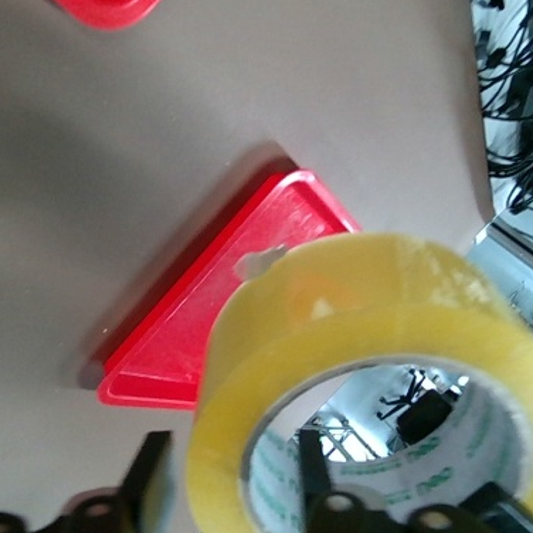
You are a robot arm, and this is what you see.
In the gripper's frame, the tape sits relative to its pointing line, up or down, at 44 mm up.
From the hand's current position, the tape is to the right.
